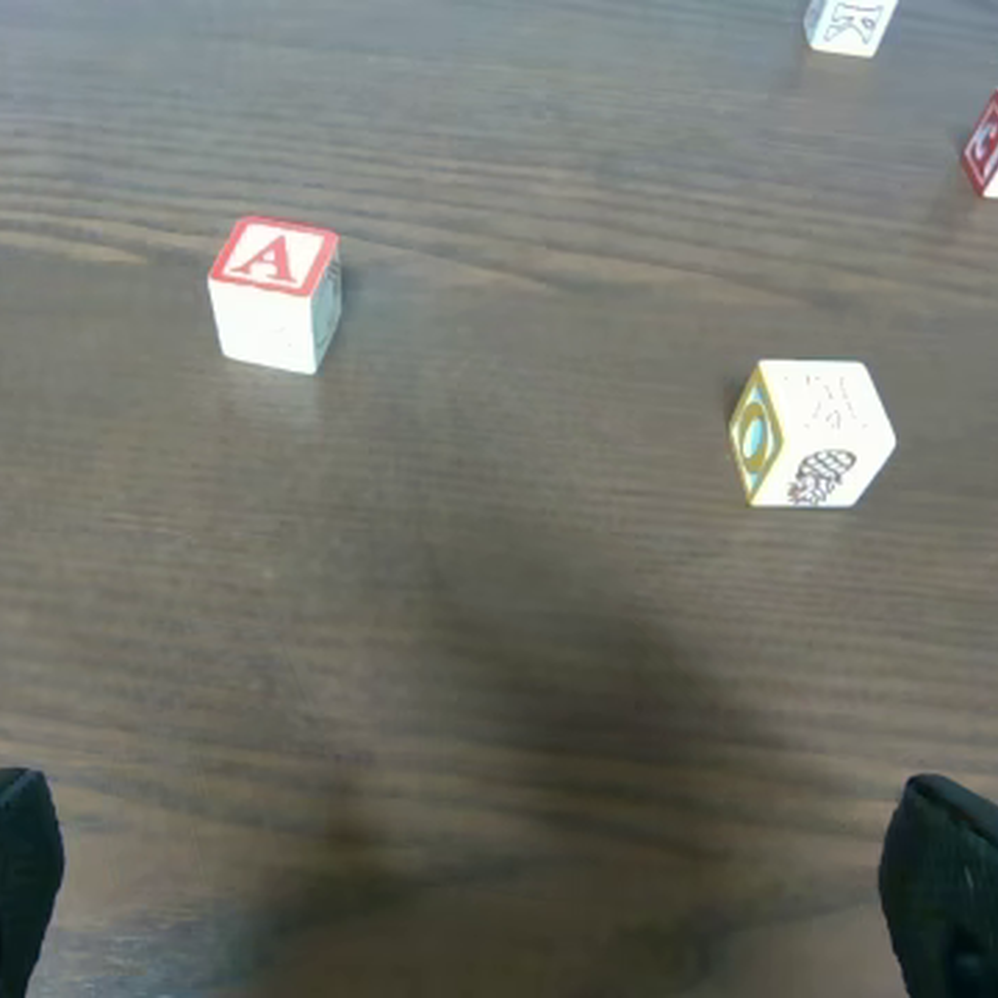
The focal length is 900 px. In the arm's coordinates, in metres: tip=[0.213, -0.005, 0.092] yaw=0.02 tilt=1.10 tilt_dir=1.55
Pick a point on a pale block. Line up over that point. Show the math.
Pale block: pixel (810, 433)
Going straight down, the gripper lands at: (421, 980)
Error right in the image ≈ 0.094 m
Error up in the image ≈ 0.121 m
Image right, in the arm's axes = (cos(yaw), sin(yaw)) = (cos(0.02), sin(0.02)) = (1.000, 0.020)
Image up, in the arm's axes = (-sin(yaw), cos(yaw)) = (-0.020, 1.000)
Move = error right × image right + error up × image up = 0.094 × (1.000, 0.020) + 0.121 × (-0.020, 1.000) = (0.092, 0.123) m
Target = tip + move = (0.213, -0.005) + (0.092, 0.123) = (0.305, 0.118) m
Distance to move = √(0.092² + 0.123²) = 0.154 m
Lined up to begin with (within 0.02 m)? 0.154 ≥ 0.02, so no
